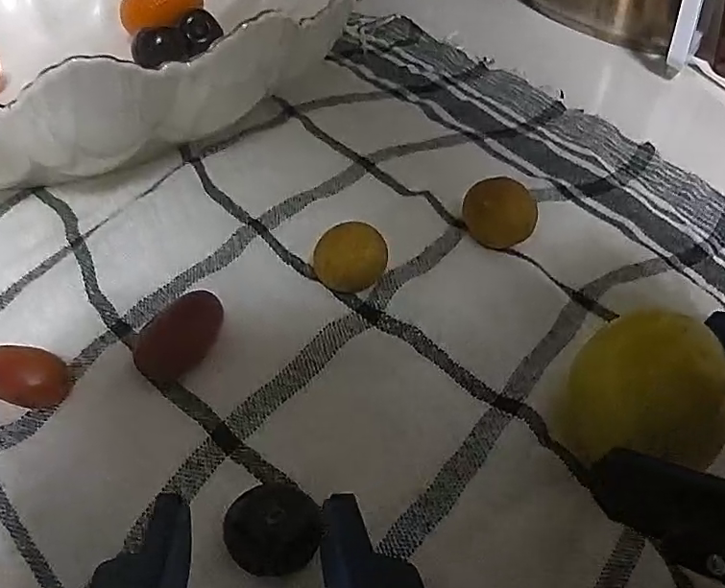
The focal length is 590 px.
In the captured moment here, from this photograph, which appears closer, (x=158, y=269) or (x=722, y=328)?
(x=722, y=328)

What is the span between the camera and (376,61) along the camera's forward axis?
1.054 ft

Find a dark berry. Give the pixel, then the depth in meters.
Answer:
(270, 529), 0.119 meters

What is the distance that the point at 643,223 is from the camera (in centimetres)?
23.8

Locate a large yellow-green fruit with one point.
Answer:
(649,388)

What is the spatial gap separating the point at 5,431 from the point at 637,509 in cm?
16.2

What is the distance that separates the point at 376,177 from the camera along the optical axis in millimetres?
237

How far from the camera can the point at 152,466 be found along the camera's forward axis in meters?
0.138

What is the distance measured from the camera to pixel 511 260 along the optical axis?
207mm

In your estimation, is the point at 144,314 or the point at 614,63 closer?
the point at 144,314

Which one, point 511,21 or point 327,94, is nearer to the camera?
point 327,94

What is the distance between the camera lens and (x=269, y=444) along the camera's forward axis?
0.147m

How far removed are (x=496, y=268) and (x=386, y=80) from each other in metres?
0.150

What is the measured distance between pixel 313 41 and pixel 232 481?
0.171m

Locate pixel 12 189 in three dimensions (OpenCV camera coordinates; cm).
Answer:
(-14.6, -4.9, 21.7)

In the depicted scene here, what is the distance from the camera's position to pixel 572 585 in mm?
126

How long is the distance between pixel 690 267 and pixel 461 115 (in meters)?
0.131

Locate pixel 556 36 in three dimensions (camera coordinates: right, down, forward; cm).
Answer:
(15.5, -19.8, 40.9)

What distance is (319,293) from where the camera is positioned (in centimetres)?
18.7
